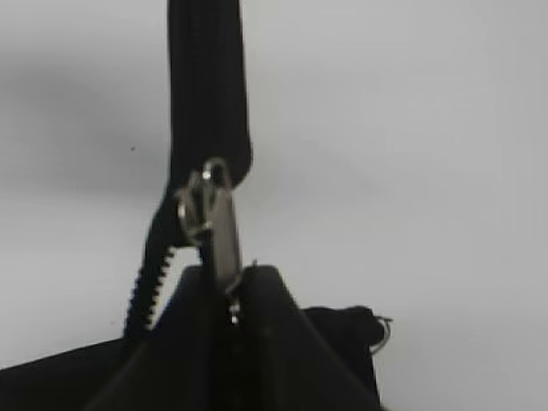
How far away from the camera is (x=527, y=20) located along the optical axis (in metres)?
0.451

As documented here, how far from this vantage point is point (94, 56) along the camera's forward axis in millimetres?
361

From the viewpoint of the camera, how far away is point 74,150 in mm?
343

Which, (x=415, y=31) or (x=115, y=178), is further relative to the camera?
(x=415, y=31)

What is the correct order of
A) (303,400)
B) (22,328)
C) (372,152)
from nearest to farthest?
(303,400) → (22,328) → (372,152)

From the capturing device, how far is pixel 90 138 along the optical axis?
34.7 cm

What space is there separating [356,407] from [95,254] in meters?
0.271

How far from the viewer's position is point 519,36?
17.52 inches

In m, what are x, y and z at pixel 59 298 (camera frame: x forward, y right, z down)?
(0.318, -0.105, 0.046)

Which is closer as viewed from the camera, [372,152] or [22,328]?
[22,328]

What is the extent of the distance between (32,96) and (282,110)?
13.9 centimetres

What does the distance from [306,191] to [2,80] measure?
176mm

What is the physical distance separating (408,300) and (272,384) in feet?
0.974

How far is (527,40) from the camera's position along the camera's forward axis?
44.5 centimetres

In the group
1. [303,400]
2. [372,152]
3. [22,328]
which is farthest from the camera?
[372,152]

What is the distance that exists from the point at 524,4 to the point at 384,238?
0.206 metres

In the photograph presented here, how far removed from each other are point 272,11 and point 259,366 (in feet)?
1.126

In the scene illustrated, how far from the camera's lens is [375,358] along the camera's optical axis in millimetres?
352

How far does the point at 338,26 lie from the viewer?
0.410 meters

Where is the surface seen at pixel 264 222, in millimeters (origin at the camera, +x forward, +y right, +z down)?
(358, -5, 9)

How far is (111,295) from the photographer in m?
0.325

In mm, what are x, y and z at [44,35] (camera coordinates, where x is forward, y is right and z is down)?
(357, -128, -95)

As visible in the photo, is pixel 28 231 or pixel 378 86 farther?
pixel 378 86
